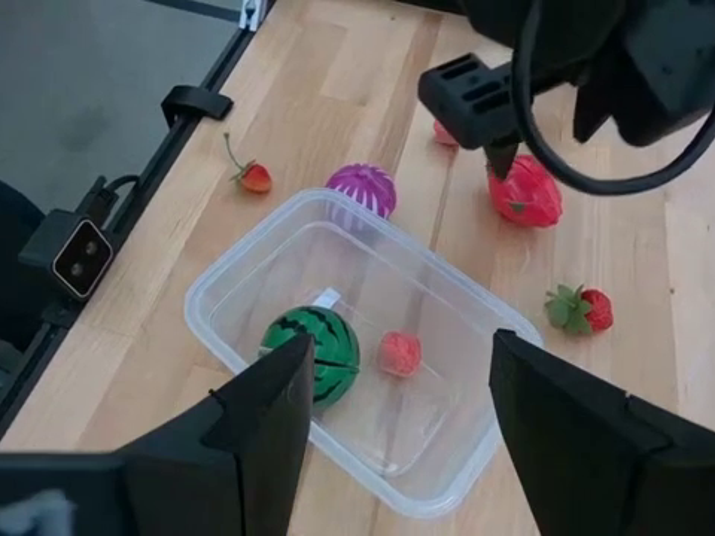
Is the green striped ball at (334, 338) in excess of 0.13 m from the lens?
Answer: Yep
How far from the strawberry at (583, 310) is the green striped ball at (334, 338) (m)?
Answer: 0.182 m
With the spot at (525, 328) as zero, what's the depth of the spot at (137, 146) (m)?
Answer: 1.192 m
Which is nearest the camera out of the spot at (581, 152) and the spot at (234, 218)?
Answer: The spot at (234, 218)
